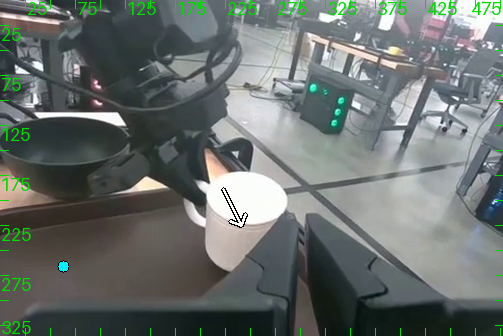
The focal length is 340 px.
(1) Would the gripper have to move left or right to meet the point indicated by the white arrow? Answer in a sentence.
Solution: The point indicated by the white arrow is positioned to the gripper's left.
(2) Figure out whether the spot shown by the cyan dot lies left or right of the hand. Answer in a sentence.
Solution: Horizontally, the spot shown by the cyan dot is offset from the gripper to the left.
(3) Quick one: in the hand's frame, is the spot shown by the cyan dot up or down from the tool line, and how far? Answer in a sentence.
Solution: The TCP, moving up or down in the tool frame to center on the spot shown by the cyan dot, needs to go 15.3 centimetres down.
